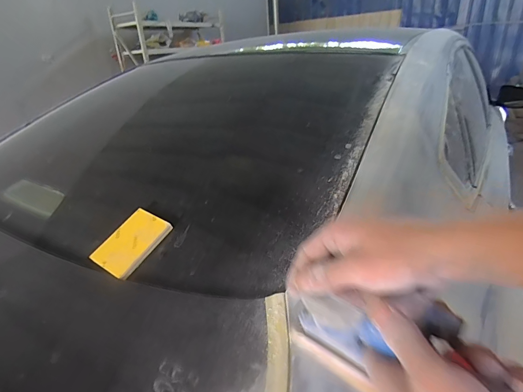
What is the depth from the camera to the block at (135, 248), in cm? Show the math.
Edge pixels: (157, 216), (106, 271)
True size across the line of sight ≈ 11.3 cm
Size in the image = sqrt((157 - 106)^2 + (271 - 216)^2) = 75 px
Focal length ≈ 320 px
Depth = focal length * true size / size in the image = 320 * 11.3 / 75 = 48.2 cm
